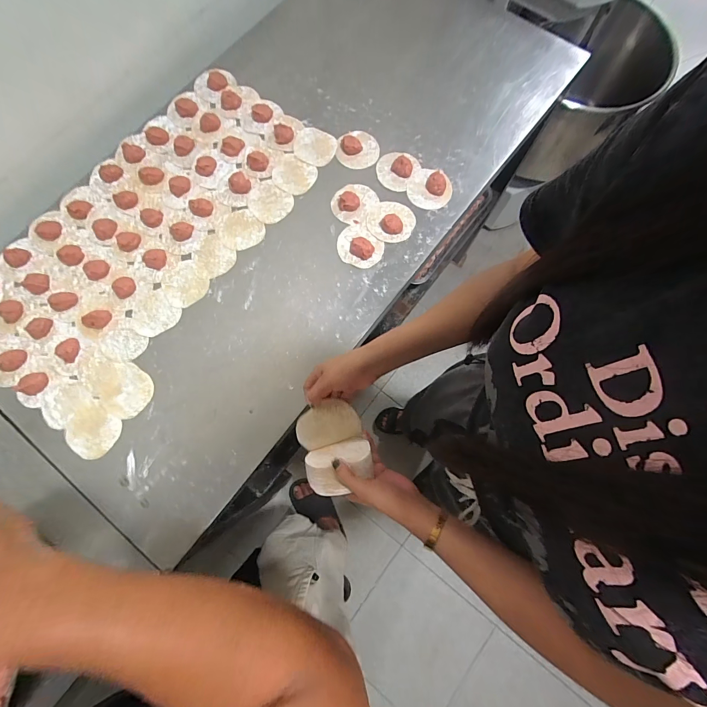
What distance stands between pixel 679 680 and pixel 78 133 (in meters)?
1.053

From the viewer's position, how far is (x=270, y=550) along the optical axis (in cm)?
67.7

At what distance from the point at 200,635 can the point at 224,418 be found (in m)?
0.322

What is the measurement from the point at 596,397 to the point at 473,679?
1403 mm

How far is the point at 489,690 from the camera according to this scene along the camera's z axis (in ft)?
3.589

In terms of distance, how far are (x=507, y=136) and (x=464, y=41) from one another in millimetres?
253

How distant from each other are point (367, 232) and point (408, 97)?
1.032 feet

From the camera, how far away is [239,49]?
0.668m

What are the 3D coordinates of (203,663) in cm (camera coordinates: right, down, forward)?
(-10.1, 20.9, 22.8)

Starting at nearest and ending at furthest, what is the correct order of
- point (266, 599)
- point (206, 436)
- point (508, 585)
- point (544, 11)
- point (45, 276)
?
point (266, 599)
point (508, 585)
point (206, 436)
point (45, 276)
point (544, 11)

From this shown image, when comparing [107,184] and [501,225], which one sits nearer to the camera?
[107,184]

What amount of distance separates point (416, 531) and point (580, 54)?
94.4 cm

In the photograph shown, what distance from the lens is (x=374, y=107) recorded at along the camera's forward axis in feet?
2.139

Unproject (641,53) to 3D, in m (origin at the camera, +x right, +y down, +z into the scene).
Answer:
(0.767, -0.798, 0.898)

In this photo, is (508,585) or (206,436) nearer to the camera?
(508,585)

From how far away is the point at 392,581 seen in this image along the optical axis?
1159 mm

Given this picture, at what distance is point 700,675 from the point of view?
14.9cm

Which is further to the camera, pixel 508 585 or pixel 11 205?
pixel 11 205

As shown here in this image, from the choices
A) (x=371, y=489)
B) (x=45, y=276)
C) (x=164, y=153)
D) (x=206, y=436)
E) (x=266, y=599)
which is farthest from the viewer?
(x=164, y=153)

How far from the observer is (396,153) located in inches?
24.51

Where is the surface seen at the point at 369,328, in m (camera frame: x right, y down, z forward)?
(0.027, -0.042, 0.560)

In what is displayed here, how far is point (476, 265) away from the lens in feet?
4.659

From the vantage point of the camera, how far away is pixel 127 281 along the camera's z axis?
1.874ft
